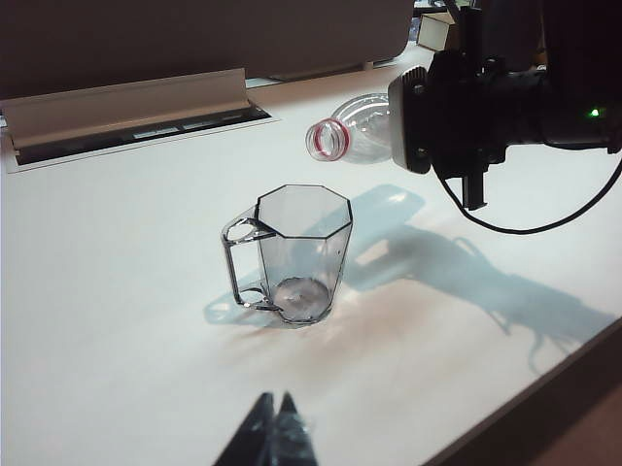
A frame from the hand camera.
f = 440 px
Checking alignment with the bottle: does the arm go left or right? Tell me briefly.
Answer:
For the bottle, it's right.
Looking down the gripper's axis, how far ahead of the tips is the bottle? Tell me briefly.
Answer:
The bottle: 12 in.
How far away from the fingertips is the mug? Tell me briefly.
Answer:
Around 12 in to the mug.
